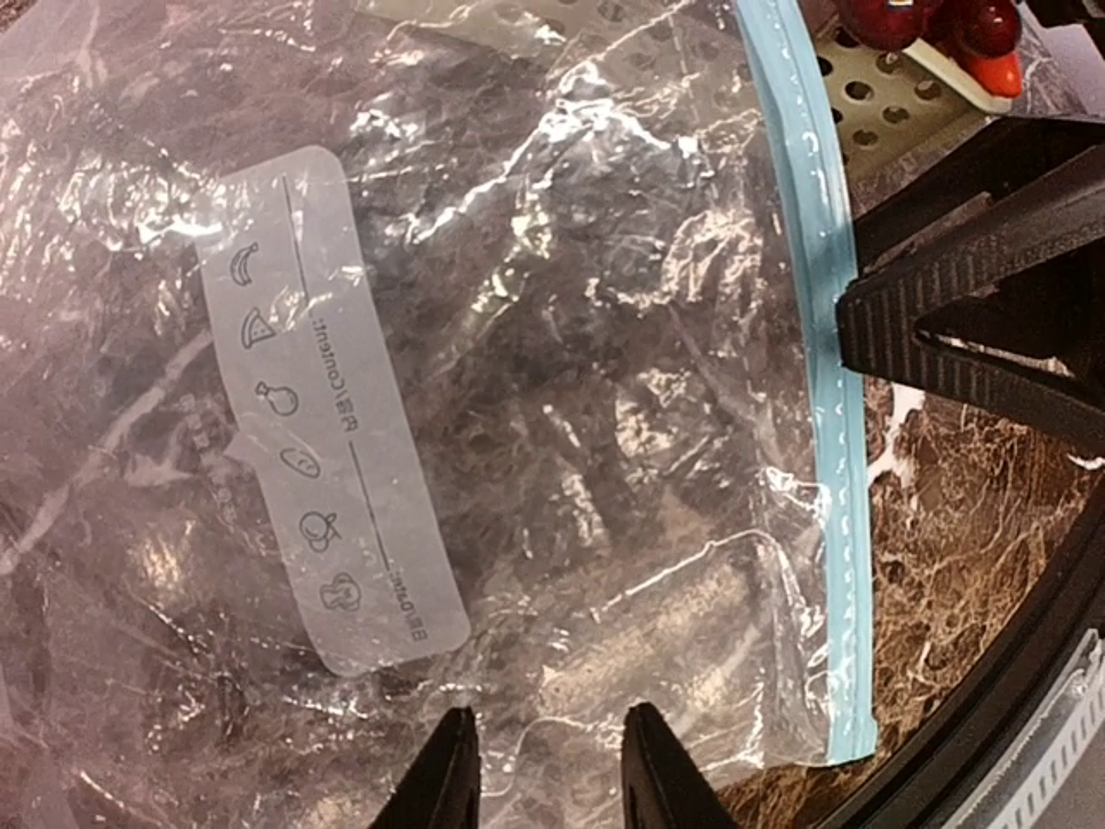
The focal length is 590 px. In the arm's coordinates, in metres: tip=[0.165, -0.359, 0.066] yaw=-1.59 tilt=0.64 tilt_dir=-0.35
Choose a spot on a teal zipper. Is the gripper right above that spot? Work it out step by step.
Teal zipper: at (777, 38)
Going straight down, the gripper lands at: (501, 663)
Error right in the picture ≈ 0.053 m
Error up in the picture ≈ 0.143 m
Picture right, in the arm's axes = (cos(yaw), sin(yaw)) = (cos(-1.59), sin(-1.59)) = (-0.019, -1.000)
Picture up, in the arm's axes = (-sin(yaw), cos(yaw)) = (1.000, -0.019)
Move = error right × picture right + error up × picture up = 0.053 × (-0.019, -1.000) + 0.143 × (1.000, -0.019) = (0.142, -0.056) m
Target = tip + move = (0.165, -0.359) + (0.142, -0.056) = (0.307, -0.415) m
Length of the move = √(0.142² + (-0.056)²) = 0.153 m
Lined up (within 0.02 m)? 0.153 ≥ 0.02, so no
